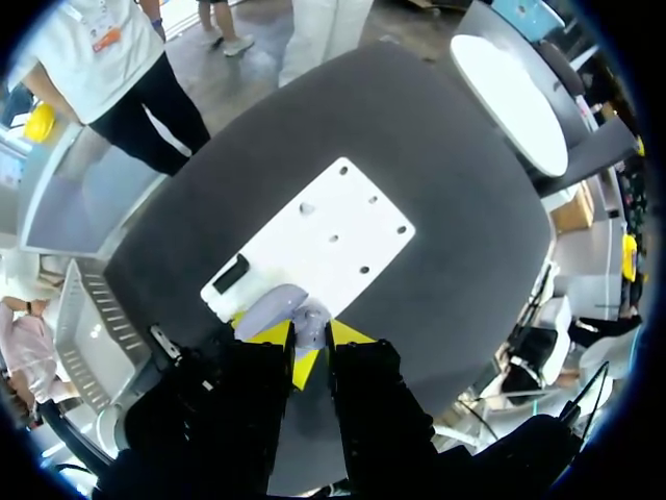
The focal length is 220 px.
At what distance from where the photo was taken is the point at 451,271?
30.6 centimetres

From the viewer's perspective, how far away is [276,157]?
1.036 ft

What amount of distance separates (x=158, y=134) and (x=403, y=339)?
3.066 feet

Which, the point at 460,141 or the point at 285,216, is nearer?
the point at 285,216

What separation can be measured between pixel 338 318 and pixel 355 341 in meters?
0.209

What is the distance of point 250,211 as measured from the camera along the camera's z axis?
306 mm

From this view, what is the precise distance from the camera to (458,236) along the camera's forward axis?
0.312m

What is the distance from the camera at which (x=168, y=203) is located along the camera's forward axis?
30.3 centimetres

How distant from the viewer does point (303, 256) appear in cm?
29.6

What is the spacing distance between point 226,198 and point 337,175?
16.9 cm

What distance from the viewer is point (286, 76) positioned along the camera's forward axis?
957 mm

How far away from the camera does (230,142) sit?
317 mm

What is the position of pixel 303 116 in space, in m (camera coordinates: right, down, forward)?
(-0.029, -0.213, 0.324)

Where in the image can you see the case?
(273,304)

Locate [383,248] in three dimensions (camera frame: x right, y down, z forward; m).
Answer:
(0.087, 0.007, 0.300)

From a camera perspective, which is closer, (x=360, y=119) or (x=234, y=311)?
(x=234, y=311)

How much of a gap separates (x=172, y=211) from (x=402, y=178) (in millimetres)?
375
